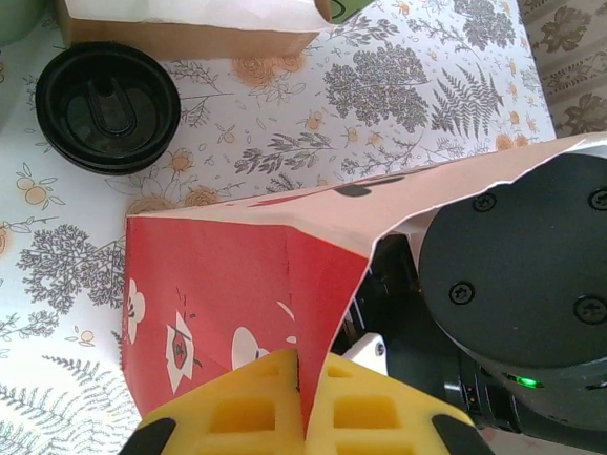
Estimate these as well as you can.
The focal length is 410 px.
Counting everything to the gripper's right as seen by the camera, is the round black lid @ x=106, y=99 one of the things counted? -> no
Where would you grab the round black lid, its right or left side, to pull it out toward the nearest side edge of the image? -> left
